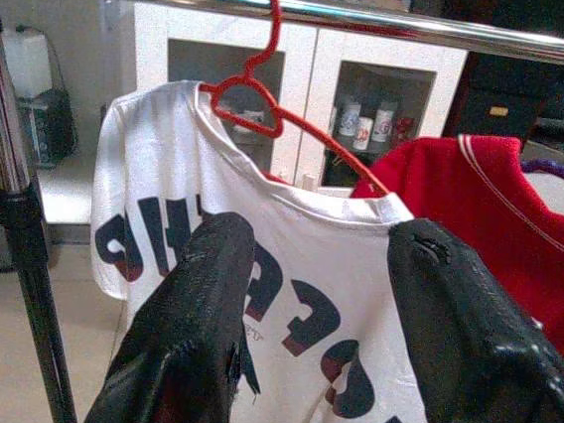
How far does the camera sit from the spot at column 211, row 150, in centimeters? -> 36.8 cm
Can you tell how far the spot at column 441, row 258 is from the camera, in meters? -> 0.076 m
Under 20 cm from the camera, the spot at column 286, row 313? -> no
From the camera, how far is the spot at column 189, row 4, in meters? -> 0.283 m
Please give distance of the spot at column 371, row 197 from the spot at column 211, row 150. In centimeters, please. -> 15.0 cm
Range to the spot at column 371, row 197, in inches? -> 12.8 in
